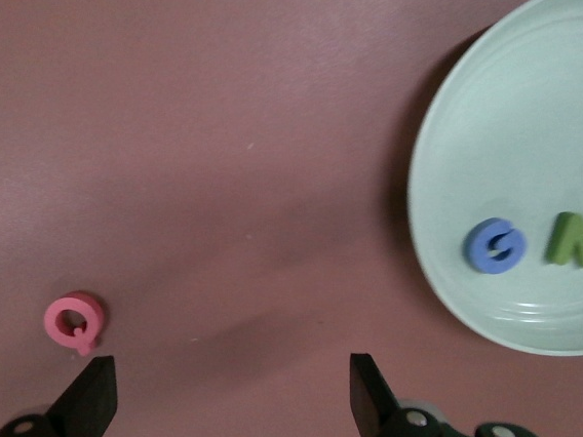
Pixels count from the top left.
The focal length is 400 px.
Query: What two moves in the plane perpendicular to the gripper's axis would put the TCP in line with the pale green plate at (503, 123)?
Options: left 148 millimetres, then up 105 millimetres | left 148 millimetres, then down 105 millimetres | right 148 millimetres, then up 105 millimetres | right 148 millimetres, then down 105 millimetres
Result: right 148 millimetres, then up 105 millimetres
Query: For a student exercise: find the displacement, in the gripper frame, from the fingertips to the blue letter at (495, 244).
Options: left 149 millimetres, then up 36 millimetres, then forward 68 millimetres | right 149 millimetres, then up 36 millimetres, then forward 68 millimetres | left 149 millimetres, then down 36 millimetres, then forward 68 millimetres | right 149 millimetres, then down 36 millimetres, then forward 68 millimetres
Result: right 149 millimetres, then up 36 millimetres, then forward 68 millimetres
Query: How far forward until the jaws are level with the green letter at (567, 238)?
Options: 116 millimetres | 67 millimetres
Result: 67 millimetres
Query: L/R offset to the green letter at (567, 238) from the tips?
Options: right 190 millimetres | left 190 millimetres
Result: right 190 millimetres
